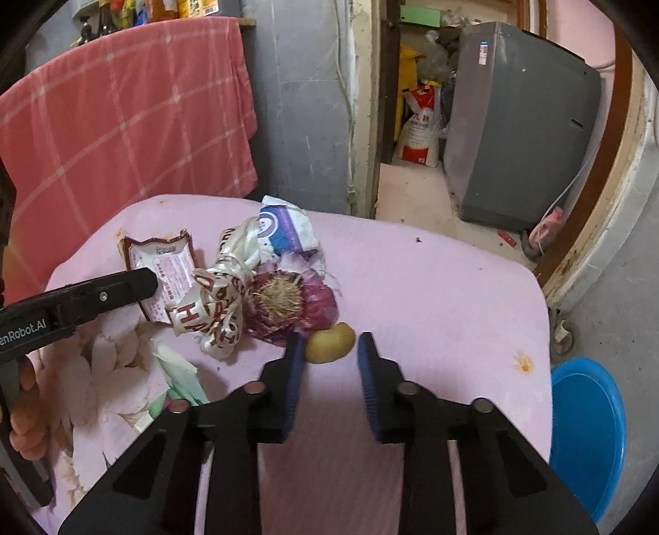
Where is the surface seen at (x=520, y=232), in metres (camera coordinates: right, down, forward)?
(0.862, -0.186, 0.876)

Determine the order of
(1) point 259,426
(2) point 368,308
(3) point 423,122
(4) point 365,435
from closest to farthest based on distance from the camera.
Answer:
(1) point 259,426 → (4) point 365,435 → (2) point 368,308 → (3) point 423,122

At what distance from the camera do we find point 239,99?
38.9 centimetres

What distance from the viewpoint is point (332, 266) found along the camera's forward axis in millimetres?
157

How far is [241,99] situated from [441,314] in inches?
20.30

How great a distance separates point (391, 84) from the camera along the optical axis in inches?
37.67

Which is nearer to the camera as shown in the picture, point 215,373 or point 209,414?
point 209,414

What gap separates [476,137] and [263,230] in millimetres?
937

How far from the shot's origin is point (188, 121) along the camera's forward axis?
0.998 ft

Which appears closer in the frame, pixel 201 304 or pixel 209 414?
pixel 209 414

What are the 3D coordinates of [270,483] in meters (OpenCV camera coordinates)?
(-0.023, 0.086, 0.075)

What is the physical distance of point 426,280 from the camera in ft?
0.475

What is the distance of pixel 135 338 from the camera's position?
12.5 centimetres

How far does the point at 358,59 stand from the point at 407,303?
502 mm

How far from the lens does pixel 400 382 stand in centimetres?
8.3

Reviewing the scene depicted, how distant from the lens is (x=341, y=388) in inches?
4.14

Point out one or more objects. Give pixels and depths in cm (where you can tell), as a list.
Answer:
- folded green-white paper (177,375): 8.7 cm
- ribbon wrapper (218,305): 10.5 cm
- blue-white packet (284,231): 13.7 cm
- blue bin (585,436)
- grey appliance (515,124): 56.4 cm
- red checked cloth (124,124)

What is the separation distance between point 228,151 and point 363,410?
48.8cm
